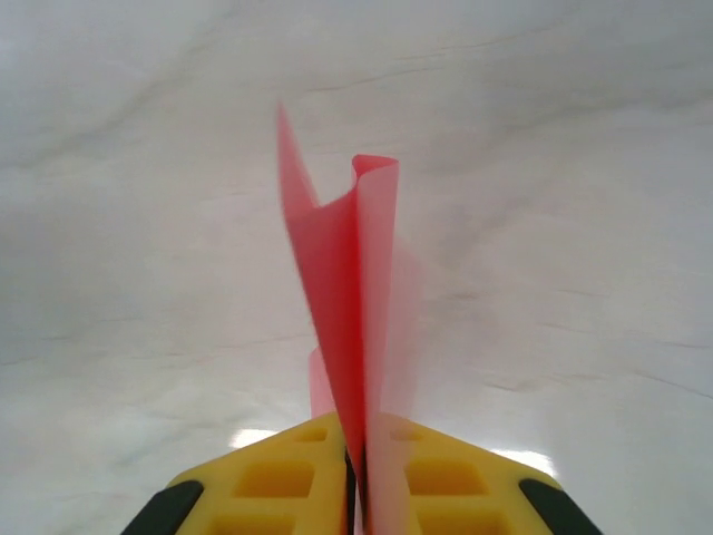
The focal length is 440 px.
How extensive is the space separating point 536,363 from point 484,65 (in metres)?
0.143

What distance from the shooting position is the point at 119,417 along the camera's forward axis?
0.849 feet

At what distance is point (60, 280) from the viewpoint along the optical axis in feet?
0.846

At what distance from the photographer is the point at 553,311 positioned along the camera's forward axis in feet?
0.676

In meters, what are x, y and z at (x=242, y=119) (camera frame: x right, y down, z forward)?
(-0.057, -0.078, 0.227)

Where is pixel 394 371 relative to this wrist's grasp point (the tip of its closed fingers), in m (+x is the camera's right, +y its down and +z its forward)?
(0.021, 0.017, 0.131)

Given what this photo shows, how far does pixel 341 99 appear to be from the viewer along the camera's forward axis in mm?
216

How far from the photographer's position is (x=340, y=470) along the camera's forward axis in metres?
0.065

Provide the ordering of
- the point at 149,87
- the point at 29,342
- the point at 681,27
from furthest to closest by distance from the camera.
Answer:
the point at 29,342, the point at 149,87, the point at 681,27

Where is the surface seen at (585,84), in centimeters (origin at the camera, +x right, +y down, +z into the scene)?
(10.5, -8.3, 19.4)

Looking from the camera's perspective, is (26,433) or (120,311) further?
(26,433)

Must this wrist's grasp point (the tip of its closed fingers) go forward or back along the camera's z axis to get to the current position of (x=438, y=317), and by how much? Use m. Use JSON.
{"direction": "forward", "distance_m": 0.124}

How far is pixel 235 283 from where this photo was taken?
23.6 centimetres

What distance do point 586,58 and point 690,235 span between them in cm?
9.1

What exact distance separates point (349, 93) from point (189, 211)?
4.14 inches

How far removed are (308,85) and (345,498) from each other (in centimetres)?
20.1

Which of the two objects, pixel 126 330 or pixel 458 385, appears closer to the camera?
pixel 458 385

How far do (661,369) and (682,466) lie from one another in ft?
0.154

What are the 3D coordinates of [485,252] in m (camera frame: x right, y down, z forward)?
(0.064, -0.008, 0.210)

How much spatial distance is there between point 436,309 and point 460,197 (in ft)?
0.182

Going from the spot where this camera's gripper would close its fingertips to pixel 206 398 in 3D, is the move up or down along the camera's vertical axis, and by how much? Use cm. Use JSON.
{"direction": "down", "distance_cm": 3.8}

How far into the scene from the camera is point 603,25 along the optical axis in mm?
191

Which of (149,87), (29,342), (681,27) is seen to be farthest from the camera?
(29,342)

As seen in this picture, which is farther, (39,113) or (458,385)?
(39,113)

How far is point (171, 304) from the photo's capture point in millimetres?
245

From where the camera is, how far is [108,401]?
0.259 meters

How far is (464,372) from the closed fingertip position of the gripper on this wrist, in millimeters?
137
